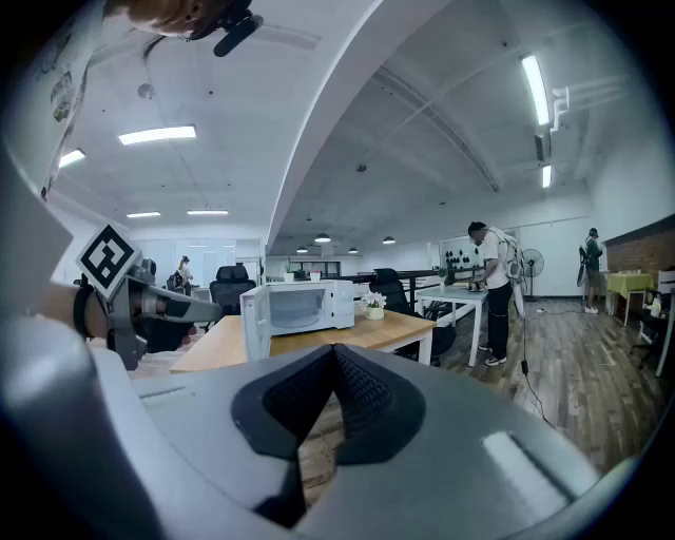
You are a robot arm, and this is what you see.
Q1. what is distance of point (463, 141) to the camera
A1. I'd estimate 6.6 feet.

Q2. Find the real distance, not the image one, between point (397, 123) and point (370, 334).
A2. Approximately 10.1 feet.

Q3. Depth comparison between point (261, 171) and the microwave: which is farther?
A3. The more distant is point (261, 171).

